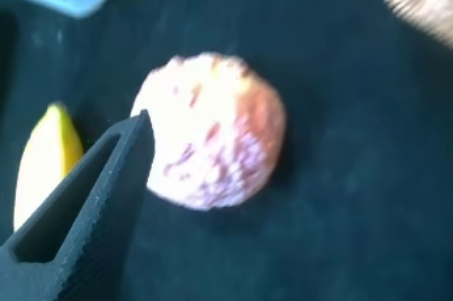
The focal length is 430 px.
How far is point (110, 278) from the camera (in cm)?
9.3
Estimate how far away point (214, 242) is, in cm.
23.5
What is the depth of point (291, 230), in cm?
22.6
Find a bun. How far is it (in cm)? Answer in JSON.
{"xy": [212, 127], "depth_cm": 17.7}
